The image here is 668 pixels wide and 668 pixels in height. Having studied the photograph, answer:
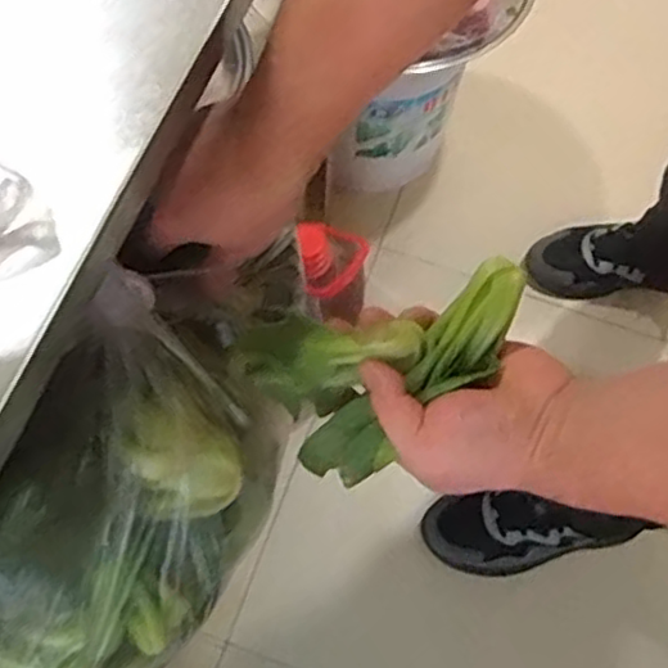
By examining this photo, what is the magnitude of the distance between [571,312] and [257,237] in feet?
2.929

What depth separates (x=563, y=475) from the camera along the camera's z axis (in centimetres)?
40.8

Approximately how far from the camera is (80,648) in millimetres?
479

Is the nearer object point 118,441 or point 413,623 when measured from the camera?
point 118,441

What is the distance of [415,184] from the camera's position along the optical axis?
134.7 centimetres

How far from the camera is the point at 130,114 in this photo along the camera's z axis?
15.15 inches

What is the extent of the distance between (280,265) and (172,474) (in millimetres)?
189

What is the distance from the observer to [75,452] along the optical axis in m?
0.470

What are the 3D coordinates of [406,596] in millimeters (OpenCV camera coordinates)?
(98, 348, 1114)

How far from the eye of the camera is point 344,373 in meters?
0.486

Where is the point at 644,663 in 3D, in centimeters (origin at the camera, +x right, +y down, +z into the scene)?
(40.0, 42.2, 106.8)

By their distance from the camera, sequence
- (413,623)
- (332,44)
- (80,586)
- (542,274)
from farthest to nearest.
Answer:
(542,274), (413,623), (80,586), (332,44)

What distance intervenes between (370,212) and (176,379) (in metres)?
0.844

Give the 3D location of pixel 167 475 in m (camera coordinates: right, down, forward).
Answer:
(-0.096, 0.082, 0.488)

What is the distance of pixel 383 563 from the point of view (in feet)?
3.685

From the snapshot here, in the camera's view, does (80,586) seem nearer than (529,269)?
Yes

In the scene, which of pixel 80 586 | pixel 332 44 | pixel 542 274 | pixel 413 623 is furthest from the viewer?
pixel 542 274

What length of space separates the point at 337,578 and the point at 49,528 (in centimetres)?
71.0

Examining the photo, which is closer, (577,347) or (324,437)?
(324,437)

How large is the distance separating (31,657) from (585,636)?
821 millimetres

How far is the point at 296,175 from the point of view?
49.8cm

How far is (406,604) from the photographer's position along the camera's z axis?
43.76 inches

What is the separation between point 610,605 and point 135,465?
0.835 m
